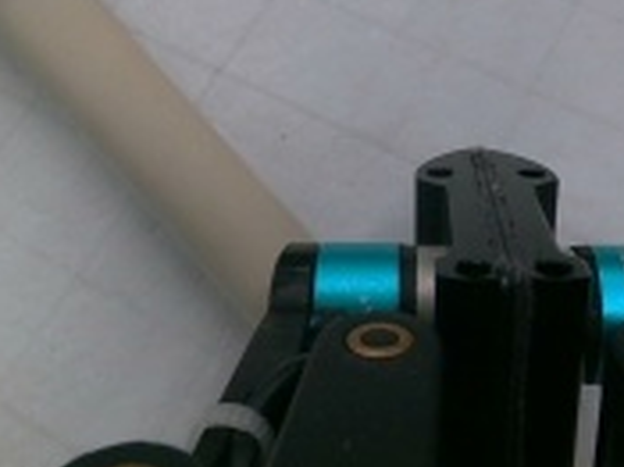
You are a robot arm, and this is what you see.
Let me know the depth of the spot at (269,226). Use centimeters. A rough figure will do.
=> 10 centimetres.
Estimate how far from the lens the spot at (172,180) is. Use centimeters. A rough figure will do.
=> 11 centimetres.
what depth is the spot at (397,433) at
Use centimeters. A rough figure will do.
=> 6 centimetres.
